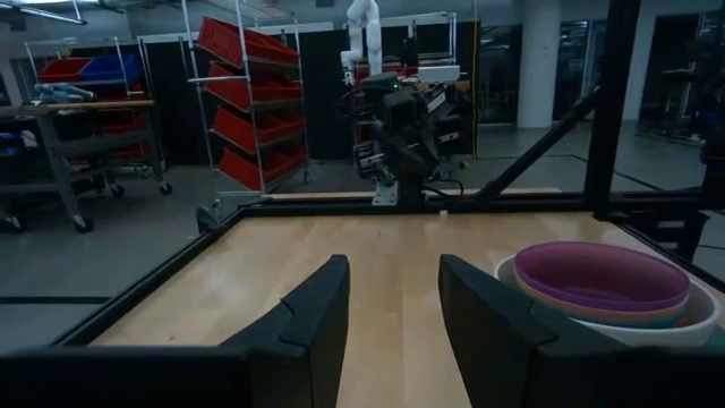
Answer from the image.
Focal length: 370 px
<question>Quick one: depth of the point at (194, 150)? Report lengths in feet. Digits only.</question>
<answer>15.3</answer>
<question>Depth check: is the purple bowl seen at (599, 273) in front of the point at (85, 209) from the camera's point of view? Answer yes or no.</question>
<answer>yes</answer>
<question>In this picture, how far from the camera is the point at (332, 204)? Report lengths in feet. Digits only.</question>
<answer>2.7</answer>
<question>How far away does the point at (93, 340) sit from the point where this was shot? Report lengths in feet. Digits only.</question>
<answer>1.3</answer>
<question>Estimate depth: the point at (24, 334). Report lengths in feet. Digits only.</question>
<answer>5.5</answer>
